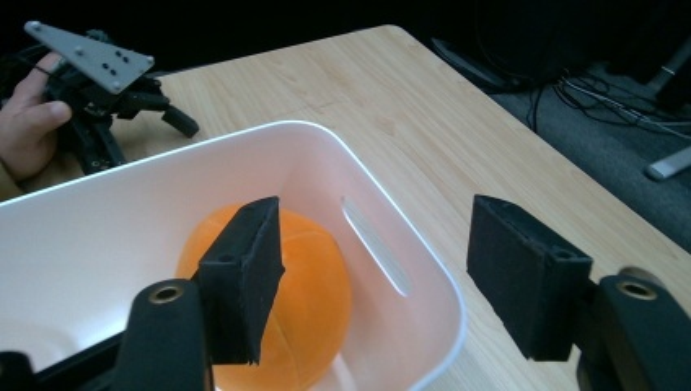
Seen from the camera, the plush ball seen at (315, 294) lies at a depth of 18.8 centimeters.
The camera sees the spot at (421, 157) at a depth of 44.1 centimeters.
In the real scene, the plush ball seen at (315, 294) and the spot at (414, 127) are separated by 33.8 centimeters, point to point.
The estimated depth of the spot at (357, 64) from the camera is 55.6 centimeters.
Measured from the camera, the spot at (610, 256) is 37.3 centimeters away.
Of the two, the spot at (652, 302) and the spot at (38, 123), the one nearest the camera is the spot at (652, 302).
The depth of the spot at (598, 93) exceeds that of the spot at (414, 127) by 120.1 centimeters.
